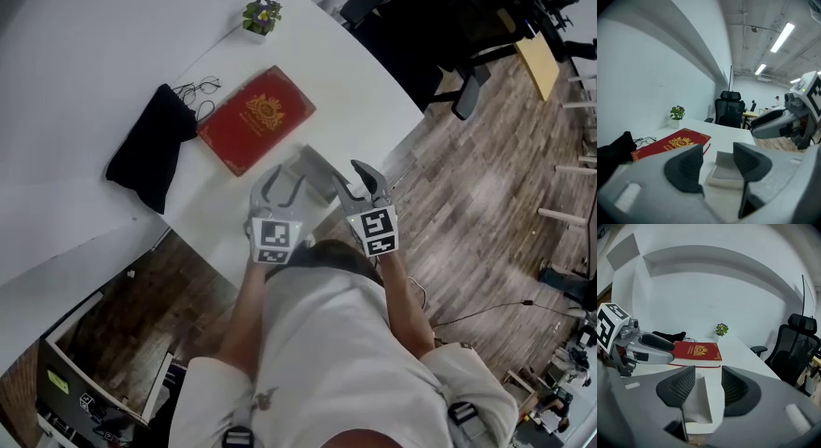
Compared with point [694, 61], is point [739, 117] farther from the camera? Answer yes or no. yes
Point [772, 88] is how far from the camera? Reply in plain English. Seen from the camera, point [772, 88] lies at a depth of 308.2 cm.
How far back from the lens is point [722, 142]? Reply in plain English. The picture puts point [722, 142] at a depth of 32.7 cm.
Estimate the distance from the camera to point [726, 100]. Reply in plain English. The camera is separated from point [726, 100] by 103.7 cm.
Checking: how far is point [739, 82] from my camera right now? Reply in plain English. Seen from the camera, point [739, 82] lies at a depth of 374.5 cm.
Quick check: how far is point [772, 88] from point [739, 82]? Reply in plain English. The distance from point [772, 88] to point [739, 82] is 229.7 cm.
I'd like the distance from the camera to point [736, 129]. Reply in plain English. In this image, the depth of point [736, 129] is roughly 49.1 cm.
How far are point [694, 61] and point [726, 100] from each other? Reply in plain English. distance from point [694, 61] to point [726, 100] is roughly 72.4 cm
